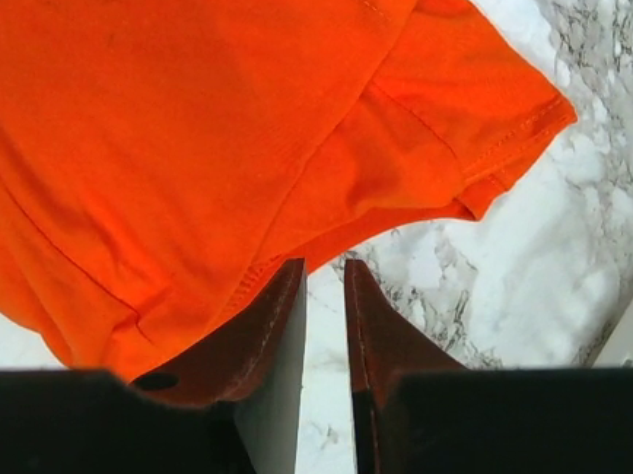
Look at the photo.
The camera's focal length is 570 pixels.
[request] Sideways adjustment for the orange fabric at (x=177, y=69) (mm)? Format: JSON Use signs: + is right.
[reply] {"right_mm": -58}
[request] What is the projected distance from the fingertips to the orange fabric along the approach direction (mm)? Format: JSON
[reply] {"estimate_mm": 95}
